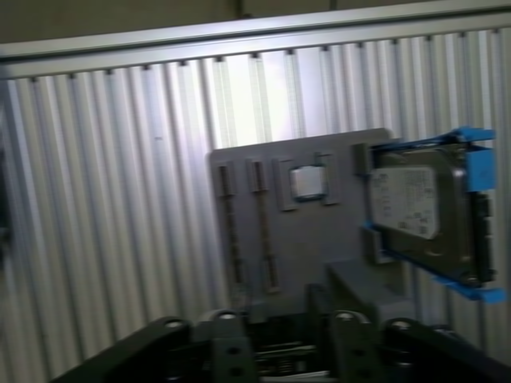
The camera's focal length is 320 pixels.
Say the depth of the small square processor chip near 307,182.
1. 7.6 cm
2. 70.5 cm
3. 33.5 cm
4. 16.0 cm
3
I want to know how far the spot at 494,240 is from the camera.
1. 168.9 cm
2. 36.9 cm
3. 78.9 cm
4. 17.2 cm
2
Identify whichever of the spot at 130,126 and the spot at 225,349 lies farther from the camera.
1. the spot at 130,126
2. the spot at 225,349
1
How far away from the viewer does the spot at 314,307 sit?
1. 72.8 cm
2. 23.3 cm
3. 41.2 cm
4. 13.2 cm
4
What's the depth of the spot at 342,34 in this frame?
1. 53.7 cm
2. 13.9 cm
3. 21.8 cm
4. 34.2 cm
4
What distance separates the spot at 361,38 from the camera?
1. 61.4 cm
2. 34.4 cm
2
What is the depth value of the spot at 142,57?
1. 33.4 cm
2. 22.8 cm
1
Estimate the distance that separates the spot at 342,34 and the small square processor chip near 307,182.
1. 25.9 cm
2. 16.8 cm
2
